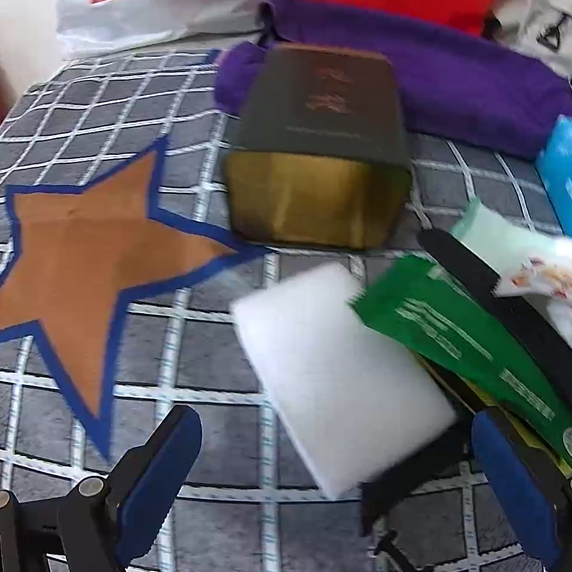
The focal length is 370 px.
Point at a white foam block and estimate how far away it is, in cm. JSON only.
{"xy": [358, 405], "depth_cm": 11.5}
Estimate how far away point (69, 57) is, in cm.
26.1
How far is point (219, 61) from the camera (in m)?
0.27
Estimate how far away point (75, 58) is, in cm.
26.1
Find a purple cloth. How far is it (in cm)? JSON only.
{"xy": [464, 86], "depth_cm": 30.4}
